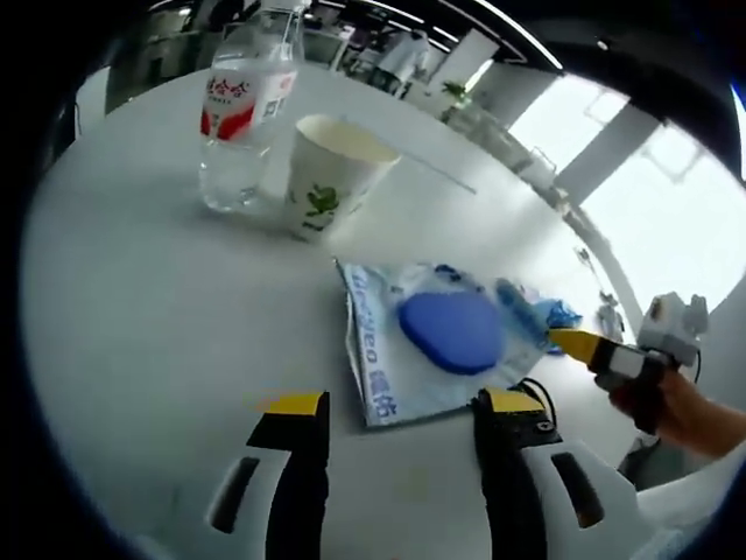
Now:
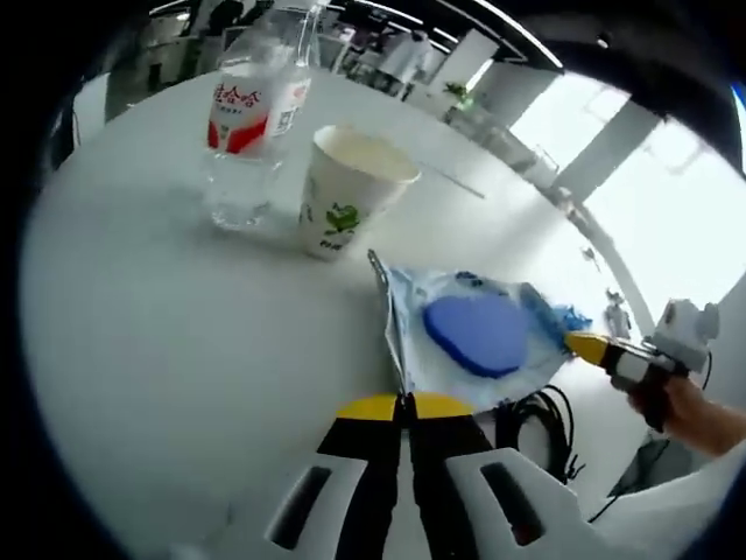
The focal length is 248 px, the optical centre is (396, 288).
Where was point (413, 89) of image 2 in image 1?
[411, 87]
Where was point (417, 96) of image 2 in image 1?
[415, 94]
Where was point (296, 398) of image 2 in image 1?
[270, 371]
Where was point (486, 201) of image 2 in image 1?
[478, 196]
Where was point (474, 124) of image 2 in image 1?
[473, 124]
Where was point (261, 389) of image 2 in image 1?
[237, 360]
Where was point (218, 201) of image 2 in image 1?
[210, 185]
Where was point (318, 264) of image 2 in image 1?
[301, 245]
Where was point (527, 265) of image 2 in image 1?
[515, 261]
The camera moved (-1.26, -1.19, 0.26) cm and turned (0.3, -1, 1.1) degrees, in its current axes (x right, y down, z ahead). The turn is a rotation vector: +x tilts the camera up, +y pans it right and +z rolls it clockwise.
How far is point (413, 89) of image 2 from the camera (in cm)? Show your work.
Same point in image 1: (411, 87)
Lens distortion: too large to triangulate
Estimated depth ≈ 219.8 cm
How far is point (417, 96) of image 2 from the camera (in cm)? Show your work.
Same point in image 1: (415, 94)
Lens distortion: too large to triangulate
Estimated depth ≈ 227.6 cm
